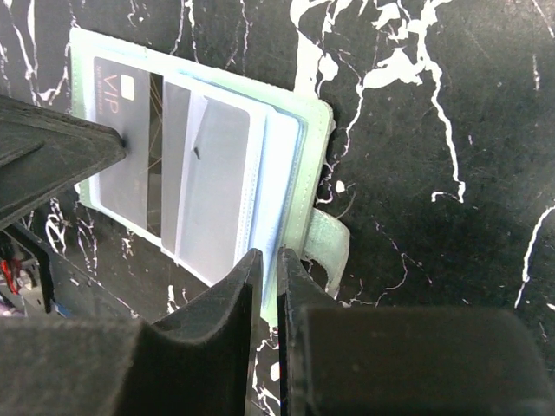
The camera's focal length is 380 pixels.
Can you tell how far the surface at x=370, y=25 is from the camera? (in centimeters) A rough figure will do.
roughly 12cm
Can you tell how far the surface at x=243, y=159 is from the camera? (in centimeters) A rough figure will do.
roughly 15cm
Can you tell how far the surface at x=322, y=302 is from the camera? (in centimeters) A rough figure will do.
roughly 9cm
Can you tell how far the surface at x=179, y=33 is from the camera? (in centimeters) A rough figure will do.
roughly 17cm
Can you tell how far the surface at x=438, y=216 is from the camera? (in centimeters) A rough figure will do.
roughly 13cm
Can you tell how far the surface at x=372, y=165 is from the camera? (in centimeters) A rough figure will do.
roughly 13cm
